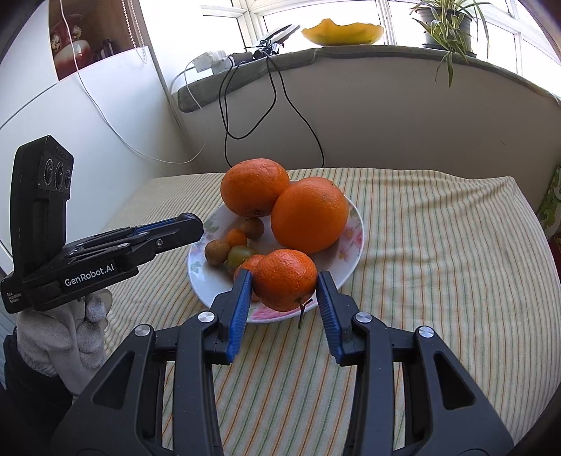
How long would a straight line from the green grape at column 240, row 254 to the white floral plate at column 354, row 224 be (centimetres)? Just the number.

10.7

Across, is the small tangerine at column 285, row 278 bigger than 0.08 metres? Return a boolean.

false

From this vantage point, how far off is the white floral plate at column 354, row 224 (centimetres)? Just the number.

18.8

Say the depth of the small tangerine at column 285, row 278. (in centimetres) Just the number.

10.7

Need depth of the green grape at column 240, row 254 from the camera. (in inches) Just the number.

7.6

